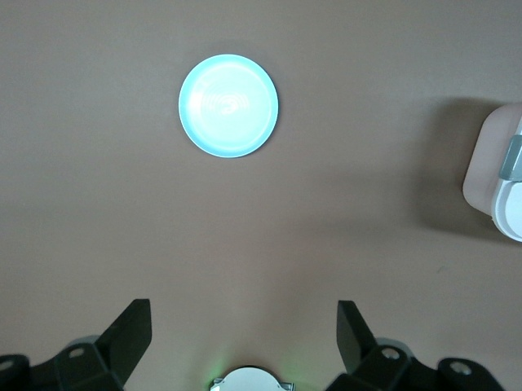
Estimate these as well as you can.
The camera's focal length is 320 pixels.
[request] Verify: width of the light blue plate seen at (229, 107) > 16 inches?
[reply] No.
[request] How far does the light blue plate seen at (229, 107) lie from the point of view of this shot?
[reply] Around 0.59 metres.
